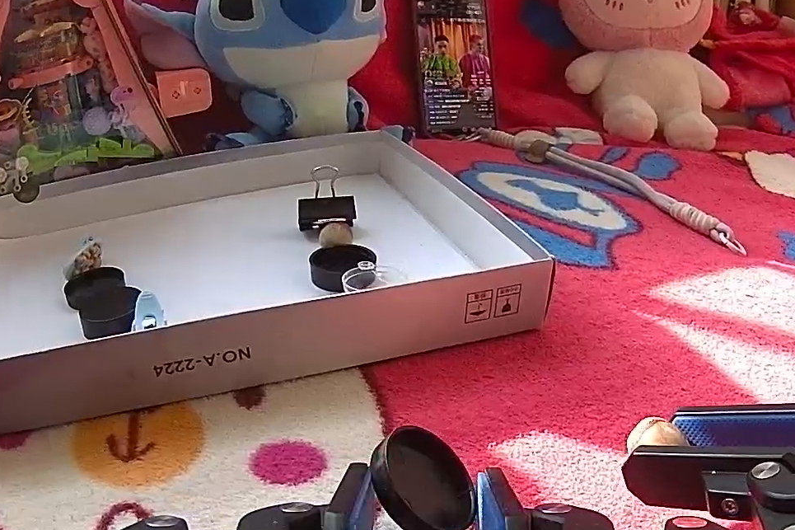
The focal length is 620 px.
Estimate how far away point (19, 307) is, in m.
0.271
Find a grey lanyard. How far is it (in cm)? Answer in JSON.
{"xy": [630, 188], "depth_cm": 43.2}
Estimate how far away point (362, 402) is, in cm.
23.0
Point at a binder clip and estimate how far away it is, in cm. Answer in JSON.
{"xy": [327, 212], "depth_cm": 34.0}
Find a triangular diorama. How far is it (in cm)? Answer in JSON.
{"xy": [49, 77], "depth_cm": 33.1}
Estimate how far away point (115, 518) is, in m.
0.172
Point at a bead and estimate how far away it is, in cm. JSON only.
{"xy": [654, 431], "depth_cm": 17.6}
